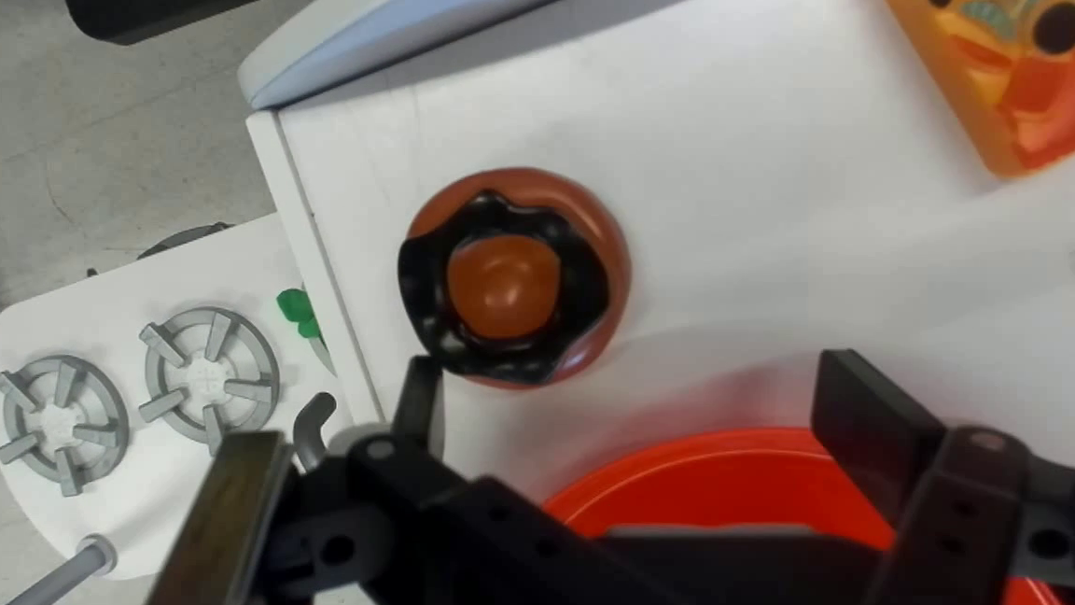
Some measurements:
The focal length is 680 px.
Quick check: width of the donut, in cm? 6.0cm
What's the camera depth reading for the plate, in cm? 19.3cm
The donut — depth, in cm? 16.7cm
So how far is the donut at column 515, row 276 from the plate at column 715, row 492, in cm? 8.6cm
